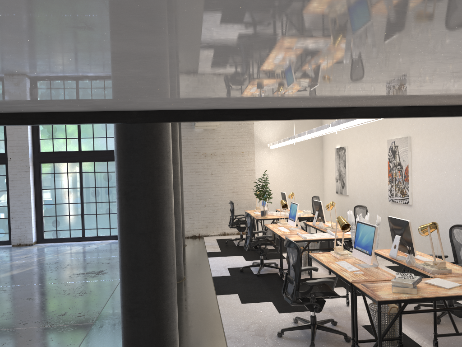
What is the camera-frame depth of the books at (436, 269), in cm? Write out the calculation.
Opposite edges: (415, 265), (451, 270)
True span across the line of sight ≈ 39.3 cm
Span in the image = √((451 − 415)² + (270 − 265)²) = 36 px
Focal length ≈ 400 px
Depth = focal length × true span / span in the image = 400 × 39.3 / 36 = 436.7 cm
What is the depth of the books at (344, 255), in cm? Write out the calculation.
Opposite edges: (331, 254), (351, 253)
True span across the line of sight ≈ 26.0 cm
Span in the image = √((351 − 331)² + (254 − 253)²) = 20 px
Depth = focal length × true span / span in the image = 400 × 26.0 / 20 = 520.0 cm
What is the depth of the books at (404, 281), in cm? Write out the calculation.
Opposite edges: (391, 281), (421, 281)
True span across the line of sight ≈ 27.5 cm
Span in the image = 421 − 391 = 30 px
Depth = focal length × true span / span in the image = 400 × 27.5 / 30 = 366.7 cm
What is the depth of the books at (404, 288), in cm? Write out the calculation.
Opposite edges: (392, 286), (416, 288)
True span across the line of sight ≈ 22.4 cm
Span in the image = √((416 − 392)² + (288 − 286)²) = 24 px
Depth = focal length × true span / span in the image = 400 × 22.4 / 24 = 373.3 cm
